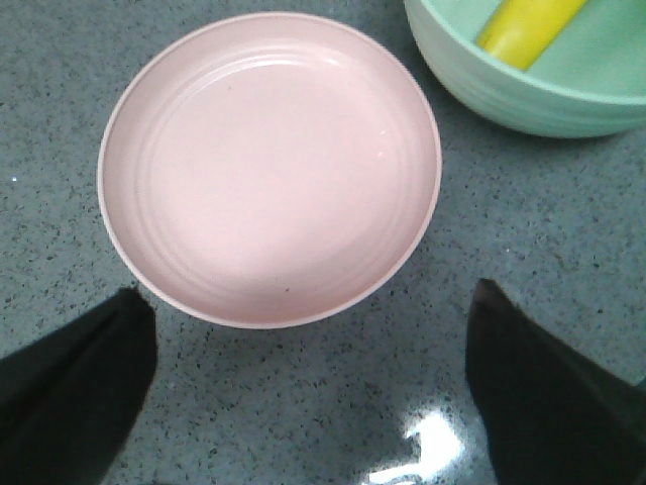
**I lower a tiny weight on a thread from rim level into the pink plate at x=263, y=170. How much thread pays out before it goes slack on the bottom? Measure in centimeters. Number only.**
2.3

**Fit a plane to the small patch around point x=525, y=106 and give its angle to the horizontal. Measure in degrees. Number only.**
78

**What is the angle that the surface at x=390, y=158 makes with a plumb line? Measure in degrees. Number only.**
65

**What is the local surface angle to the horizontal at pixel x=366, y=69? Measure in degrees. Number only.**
44

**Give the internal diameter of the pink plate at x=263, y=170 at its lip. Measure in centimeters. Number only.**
19.0

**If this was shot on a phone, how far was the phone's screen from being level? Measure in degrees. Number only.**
18

